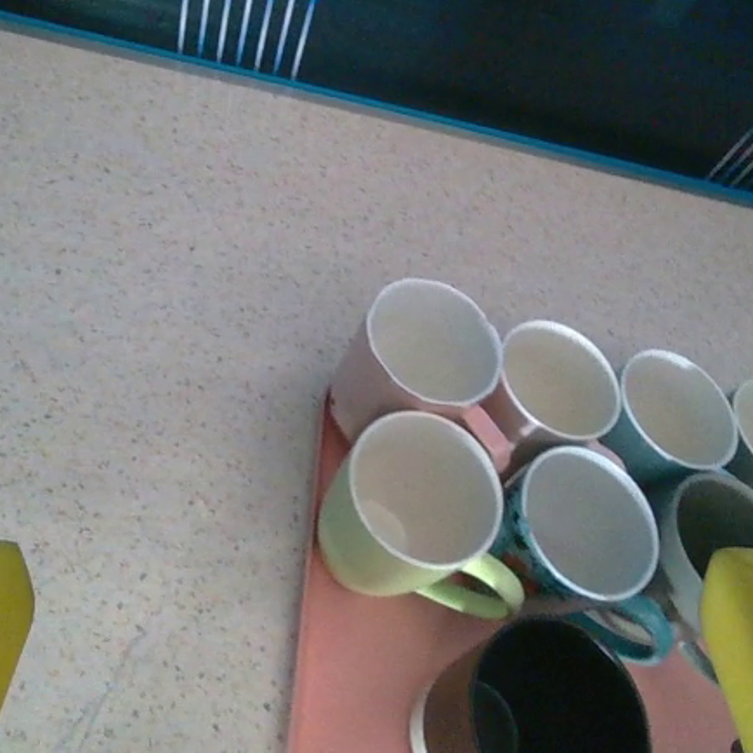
- end effector approach distance the pink tray at (372, 653): 0.192m
- Aim at the pink tray at (372, 653) image vertical direction: Down
- gripper lateral delta to the pink tray at (372, 653): Right: 0.006m
